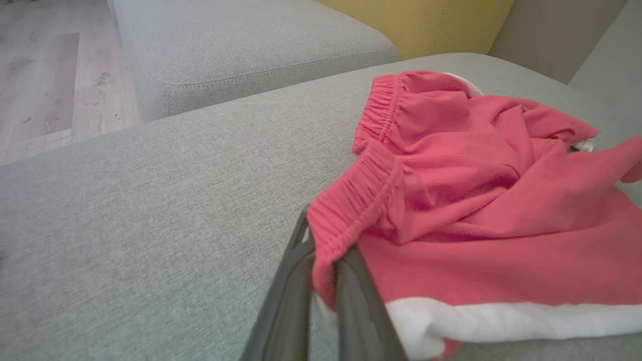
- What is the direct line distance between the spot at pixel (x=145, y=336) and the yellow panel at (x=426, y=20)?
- About 72.5 centimetres.
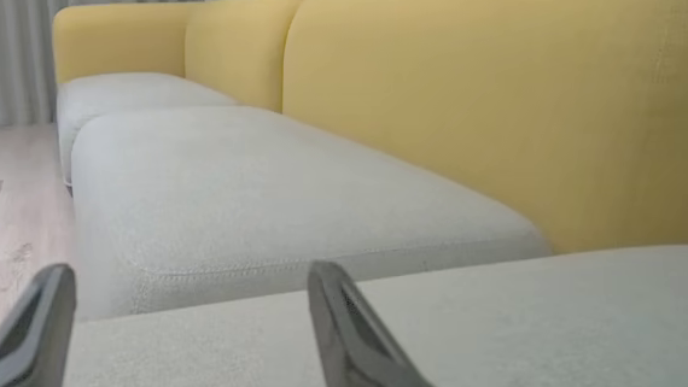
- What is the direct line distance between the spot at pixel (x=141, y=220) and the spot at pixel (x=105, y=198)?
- About 15.6 centimetres.
